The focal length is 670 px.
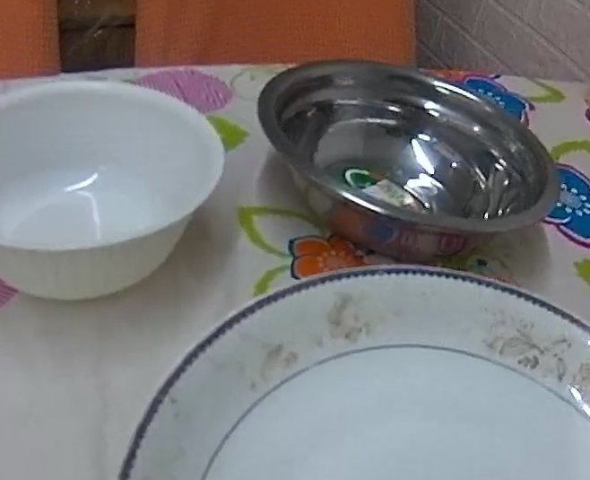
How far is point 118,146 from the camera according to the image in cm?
28.7

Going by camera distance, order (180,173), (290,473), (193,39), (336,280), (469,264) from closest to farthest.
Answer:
(290,473) < (336,280) < (180,173) < (469,264) < (193,39)

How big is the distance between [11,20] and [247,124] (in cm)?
45.7

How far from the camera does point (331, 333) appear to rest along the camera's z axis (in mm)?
181

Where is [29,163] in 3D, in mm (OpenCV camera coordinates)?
(-115, -36, 276)

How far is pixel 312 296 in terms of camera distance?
18.1cm

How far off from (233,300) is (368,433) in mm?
108

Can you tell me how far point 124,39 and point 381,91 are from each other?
749 millimetres

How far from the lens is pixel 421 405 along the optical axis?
178 mm

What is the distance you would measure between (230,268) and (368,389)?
114 mm

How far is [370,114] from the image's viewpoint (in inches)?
13.28

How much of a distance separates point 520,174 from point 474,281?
0.134 metres

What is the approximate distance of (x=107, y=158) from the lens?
0.948 feet

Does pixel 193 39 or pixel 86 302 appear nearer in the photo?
pixel 86 302

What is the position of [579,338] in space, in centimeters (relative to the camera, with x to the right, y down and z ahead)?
(8.7, 2.7, 18.8)

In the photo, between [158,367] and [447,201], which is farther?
[447,201]

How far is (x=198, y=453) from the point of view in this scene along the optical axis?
14.6 centimetres

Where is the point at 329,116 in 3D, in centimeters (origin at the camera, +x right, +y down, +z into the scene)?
(1.7, -6.2, 33.0)

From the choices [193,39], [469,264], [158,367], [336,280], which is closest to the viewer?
[336,280]

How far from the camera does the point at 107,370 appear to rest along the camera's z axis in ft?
0.743

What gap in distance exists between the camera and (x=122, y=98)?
0.283 metres

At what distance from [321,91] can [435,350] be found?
0.600ft

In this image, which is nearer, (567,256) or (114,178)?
(114,178)
